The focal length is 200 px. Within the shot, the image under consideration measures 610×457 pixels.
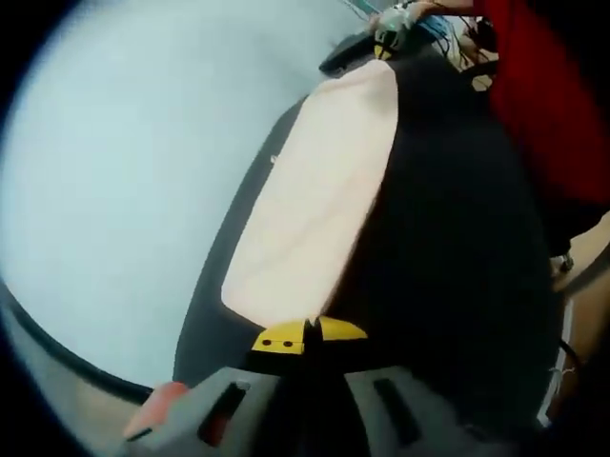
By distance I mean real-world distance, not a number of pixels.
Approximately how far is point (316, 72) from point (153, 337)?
1617 mm

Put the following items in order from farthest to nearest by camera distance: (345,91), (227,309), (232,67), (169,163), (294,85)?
(294,85)
(232,67)
(169,163)
(345,91)
(227,309)

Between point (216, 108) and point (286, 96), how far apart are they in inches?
15.78

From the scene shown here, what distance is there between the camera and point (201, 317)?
0.389 m

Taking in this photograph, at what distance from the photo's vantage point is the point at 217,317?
0.329 metres

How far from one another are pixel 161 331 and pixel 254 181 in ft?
1.775

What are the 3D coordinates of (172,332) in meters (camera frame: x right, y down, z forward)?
(-0.417, 0.313, 0.447)

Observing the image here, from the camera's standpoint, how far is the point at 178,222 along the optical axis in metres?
0.517

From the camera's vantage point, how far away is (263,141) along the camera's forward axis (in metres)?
0.753

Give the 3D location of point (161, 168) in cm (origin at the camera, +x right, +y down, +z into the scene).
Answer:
(-45.6, -19.0, 47.8)

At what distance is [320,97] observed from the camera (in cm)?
50.3

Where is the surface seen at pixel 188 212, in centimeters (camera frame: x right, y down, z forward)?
(-37.4, -5.2, 54.1)

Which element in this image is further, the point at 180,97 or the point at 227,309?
the point at 180,97

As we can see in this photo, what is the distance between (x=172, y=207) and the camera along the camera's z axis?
50.3 cm

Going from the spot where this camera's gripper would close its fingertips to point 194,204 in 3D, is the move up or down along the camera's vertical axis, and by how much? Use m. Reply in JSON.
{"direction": "up", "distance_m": 0.131}

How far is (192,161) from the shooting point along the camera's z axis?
0.551 meters

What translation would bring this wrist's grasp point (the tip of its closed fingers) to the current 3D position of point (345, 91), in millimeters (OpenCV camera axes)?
(90, -387, 279)

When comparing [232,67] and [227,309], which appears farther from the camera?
[232,67]

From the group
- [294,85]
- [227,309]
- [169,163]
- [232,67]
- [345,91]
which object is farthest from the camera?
[294,85]

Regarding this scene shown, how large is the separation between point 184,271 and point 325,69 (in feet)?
4.896

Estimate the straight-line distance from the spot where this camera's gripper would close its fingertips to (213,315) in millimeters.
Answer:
319

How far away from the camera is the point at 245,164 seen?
693 mm

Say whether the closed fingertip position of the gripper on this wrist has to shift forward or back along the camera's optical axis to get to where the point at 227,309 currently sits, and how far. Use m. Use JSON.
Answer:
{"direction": "forward", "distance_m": 0.191}

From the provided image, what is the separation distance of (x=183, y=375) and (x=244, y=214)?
1.521ft

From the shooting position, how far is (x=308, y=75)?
0.995 metres

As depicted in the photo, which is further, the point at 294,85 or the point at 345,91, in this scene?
the point at 294,85

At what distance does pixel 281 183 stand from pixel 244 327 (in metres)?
0.266
